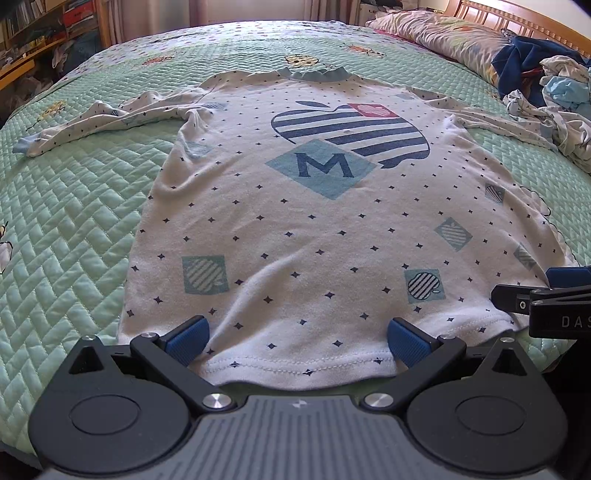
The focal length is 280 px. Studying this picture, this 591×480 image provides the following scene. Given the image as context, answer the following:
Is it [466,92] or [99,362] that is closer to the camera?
[99,362]

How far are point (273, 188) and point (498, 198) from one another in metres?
0.227

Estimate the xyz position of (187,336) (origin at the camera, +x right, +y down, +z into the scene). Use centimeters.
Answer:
(-5.1, 3.7, 11.4)

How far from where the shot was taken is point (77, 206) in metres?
0.186

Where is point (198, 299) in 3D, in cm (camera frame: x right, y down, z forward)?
(-5.9, 2.6, 15.3)

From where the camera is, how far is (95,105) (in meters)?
0.283

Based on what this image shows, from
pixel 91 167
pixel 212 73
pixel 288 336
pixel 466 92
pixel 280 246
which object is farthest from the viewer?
pixel 466 92

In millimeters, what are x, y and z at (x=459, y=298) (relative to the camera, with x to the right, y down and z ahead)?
(108, 29, 163)

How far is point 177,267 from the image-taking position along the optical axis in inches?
6.38

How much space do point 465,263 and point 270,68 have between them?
45.8cm

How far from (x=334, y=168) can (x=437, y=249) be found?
0.354 ft

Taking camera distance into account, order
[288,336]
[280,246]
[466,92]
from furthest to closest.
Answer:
[466,92]
[280,246]
[288,336]

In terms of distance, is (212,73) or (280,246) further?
(212,73)

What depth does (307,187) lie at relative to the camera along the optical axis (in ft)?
0.687

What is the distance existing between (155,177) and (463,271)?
260 millimetres

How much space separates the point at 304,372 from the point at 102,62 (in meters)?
1.250

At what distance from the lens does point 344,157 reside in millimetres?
237

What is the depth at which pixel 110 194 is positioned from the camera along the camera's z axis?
196mm

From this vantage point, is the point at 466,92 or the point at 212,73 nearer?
the point at 212,73

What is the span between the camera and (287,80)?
36.4 cm

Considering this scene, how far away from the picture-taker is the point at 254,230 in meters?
0.181

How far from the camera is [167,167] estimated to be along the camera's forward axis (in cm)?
20.0

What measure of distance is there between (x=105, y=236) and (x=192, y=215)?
7.3 cm
